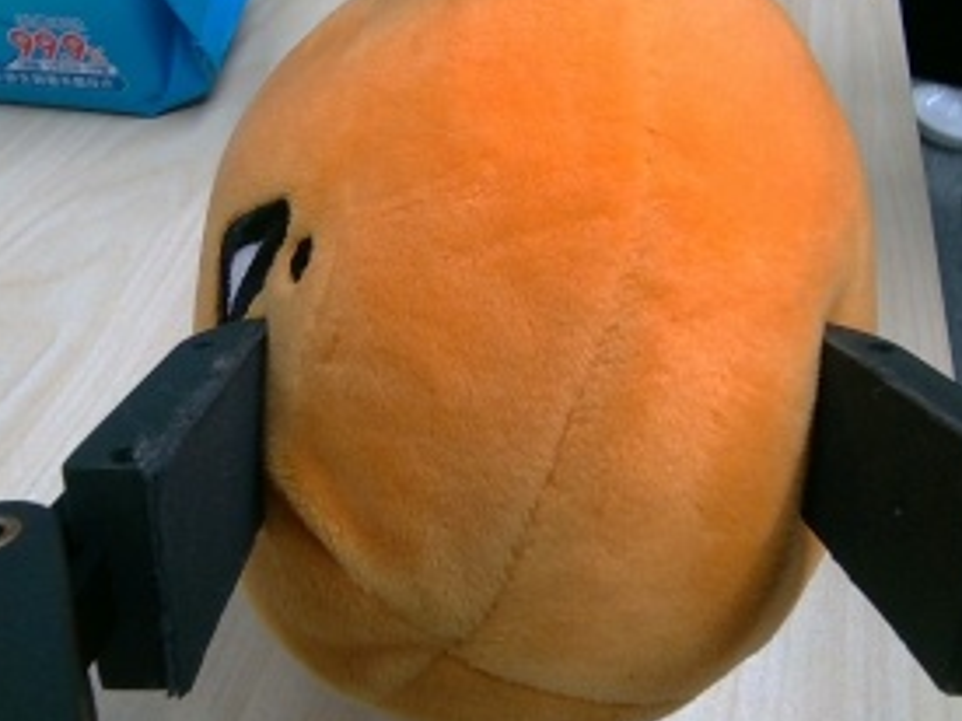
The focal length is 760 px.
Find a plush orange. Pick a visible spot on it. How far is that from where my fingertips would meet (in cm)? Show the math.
Where the fingertips would meet: at (526, 365), depth ~ 11.4 cm
Plush orange: at (540, 232), depth ~ 7.4 cm
Ahead = object depth - fingertip depth = 7.4 - 11.4 = -4.0 cm
Right of the fingertips ~ -0.2 cm
Down from the fingertips ~ -1.6 cm
Total distance = sqrt(ahead**2 + right**2 + down**2) = sqrt((-4.0)**2 + (-0.2)**2 + (-1.6)**2) = 4.3 cm
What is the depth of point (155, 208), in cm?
21.9
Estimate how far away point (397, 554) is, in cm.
7.6
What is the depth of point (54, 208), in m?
0.215
